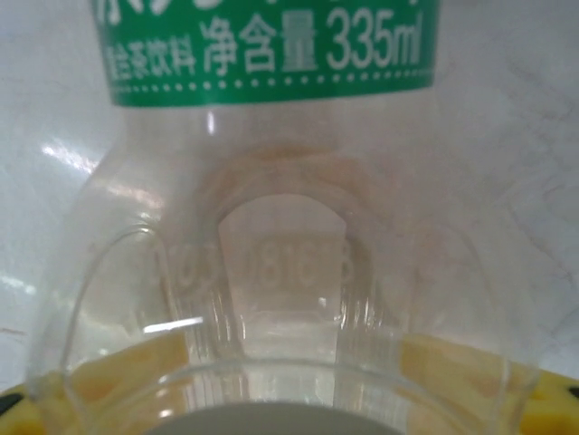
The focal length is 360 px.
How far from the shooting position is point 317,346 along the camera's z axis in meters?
0.10

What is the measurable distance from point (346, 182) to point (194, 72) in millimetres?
40

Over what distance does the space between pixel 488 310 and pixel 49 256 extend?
0.12m

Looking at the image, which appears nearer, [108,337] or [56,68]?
[56,68]

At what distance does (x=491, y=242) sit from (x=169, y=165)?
0.260 ft

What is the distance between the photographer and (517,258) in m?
0.09

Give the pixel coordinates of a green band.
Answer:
(271, 80)

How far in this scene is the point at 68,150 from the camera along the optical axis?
0.08 meters

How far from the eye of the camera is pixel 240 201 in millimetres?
83

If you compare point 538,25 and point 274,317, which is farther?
point 274,317

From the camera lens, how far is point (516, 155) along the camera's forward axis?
7.9 cm

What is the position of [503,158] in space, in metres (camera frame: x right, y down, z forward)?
(0.049, -0.014, 0.079)

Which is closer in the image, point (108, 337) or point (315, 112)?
point (315, 112)

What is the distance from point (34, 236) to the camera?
8.9 cm

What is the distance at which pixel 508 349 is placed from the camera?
98 mm

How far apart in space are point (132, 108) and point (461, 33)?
0.228ft

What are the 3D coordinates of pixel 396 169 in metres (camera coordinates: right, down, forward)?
(0.025, -0.011, 0.079)

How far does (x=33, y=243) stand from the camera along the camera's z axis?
89 mm
